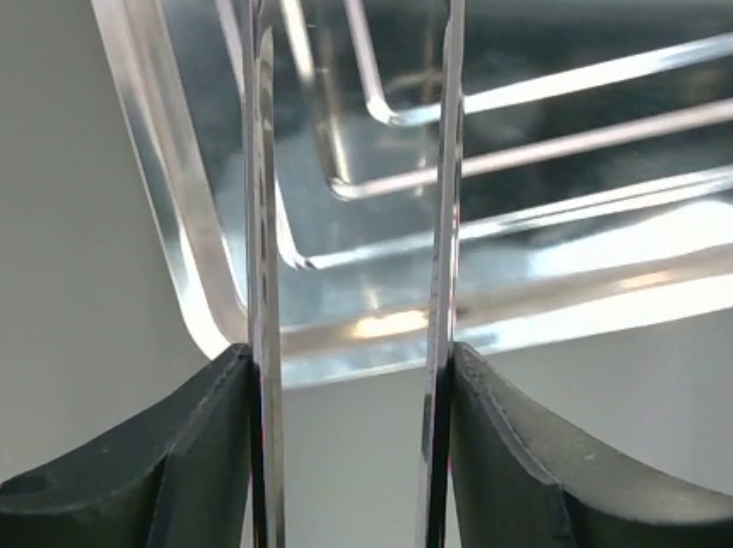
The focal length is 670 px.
Q: What distance separates the spot at (605, 301) from the spot at (113, 489), in cm? A rough figure will do.
A: 20
Q: Is the spot at (113, 489) more in the foreground than the spot at (272, 219)?
A: Yes
Q: how much further back is the spot at (515, 349) compared to the spot at (568, 434)
Give it in cm. A rough figure will do.
A: 16
Q: Does the spot at (674, 217) lie beyond 10 cm of the camera?
A: Yes
Q: I'd like the distance from the camera to the spot at (605, 301). Give it in cm. A rough figure will do.
A: 24
Q: How far off is the spot at (303, 449) from whoever took this picture, in cm? A rough figure will do.
A: 27
Q: Between the spot at (568, 434) and the spot at (303, 449), how far is it, in cm? A rough figure will do.
A: 19
Q: If you measured straight from the spot at (515, 349) to the spot at (272, 219) with a ruler, what would you get, in cm? A rough figure will do.
A: 10
